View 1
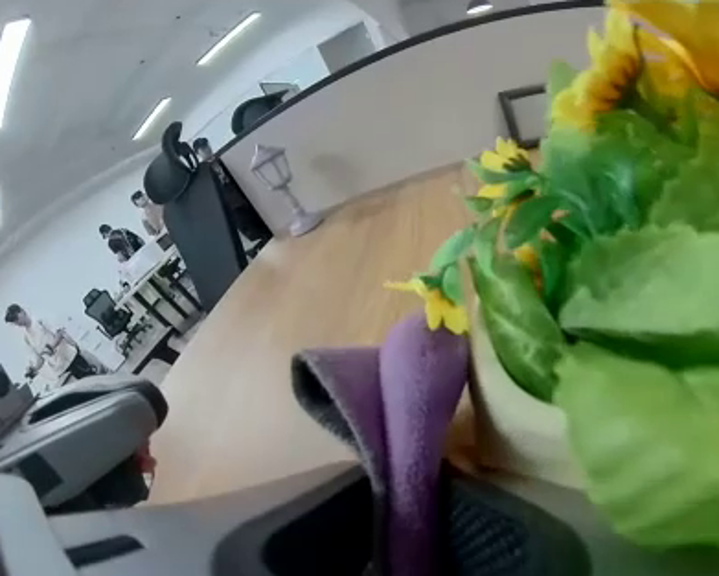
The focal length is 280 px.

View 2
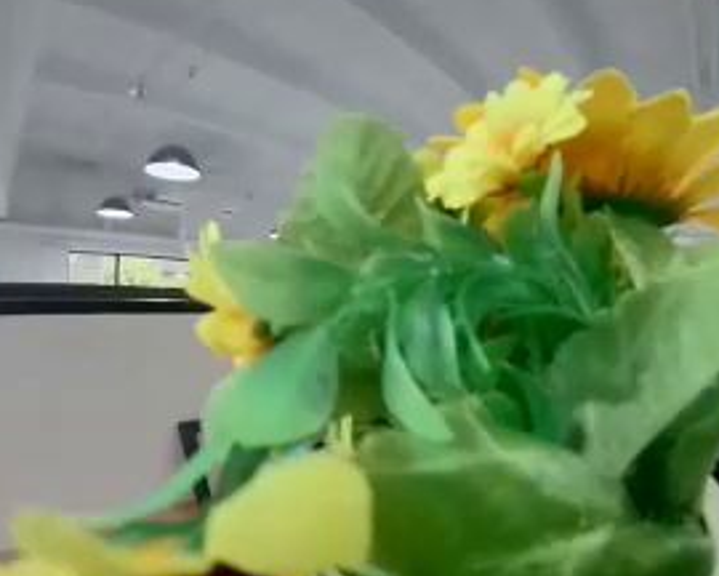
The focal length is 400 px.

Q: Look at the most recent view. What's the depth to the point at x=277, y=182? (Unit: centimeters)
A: That's 659.7 cm.
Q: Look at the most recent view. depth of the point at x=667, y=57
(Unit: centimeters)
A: 285.2 cm, roughly.
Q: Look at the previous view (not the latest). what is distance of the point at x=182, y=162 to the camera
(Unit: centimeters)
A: 66.8 cm, roughly.
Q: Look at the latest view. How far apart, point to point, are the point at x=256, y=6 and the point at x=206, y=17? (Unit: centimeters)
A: About 47.9 cm, straight-line.
